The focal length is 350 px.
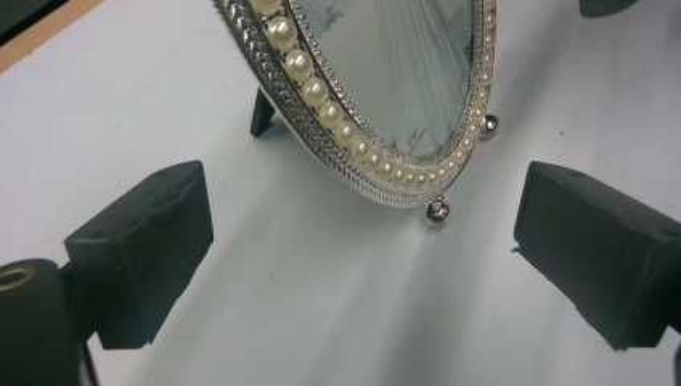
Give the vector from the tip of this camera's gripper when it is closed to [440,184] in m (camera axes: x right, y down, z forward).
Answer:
(0.037, 0.001, 0.036)

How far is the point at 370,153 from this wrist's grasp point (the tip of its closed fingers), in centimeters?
0.9

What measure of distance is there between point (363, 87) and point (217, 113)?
0.14 m

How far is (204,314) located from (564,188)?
0.14 metres

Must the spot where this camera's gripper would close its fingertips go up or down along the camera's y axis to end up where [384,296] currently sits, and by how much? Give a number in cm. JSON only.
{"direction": "down", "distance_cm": 4.7}

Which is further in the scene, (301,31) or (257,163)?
(257,163)

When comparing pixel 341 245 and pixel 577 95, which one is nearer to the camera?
pixel 341 245

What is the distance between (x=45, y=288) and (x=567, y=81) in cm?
23.4

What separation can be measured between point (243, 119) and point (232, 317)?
118 millimetres

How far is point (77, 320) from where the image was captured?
58 mm

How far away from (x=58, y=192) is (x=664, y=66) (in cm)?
34.6

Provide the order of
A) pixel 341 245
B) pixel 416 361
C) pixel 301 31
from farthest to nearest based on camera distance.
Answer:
pixel 341 245, pixel 416 361, pixel 301 31

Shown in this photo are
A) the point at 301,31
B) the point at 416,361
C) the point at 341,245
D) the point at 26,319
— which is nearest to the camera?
the point at 26,319

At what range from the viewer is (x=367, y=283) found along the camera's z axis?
0.484ft

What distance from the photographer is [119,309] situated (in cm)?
6.4

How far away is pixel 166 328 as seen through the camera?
149 mm

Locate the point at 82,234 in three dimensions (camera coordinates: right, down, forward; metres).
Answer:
(-0.046, 0.007, 0.061)

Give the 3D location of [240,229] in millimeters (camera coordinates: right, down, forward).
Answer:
(-49, 18, 171)

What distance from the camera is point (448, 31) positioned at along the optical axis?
138 mm

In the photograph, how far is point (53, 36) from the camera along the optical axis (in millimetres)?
316

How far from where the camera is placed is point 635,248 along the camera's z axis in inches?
2.48

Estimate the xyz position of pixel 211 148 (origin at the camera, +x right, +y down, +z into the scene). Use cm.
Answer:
(-7.5, -2.6, 20.3)

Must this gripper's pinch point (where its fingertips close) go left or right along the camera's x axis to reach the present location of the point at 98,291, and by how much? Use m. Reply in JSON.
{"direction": "left", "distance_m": 0.048}

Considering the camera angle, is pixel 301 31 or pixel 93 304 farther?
pixel 301 31

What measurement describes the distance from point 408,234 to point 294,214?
0.182ft

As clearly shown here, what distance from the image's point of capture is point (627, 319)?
0.07m

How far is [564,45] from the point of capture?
0.681 feet
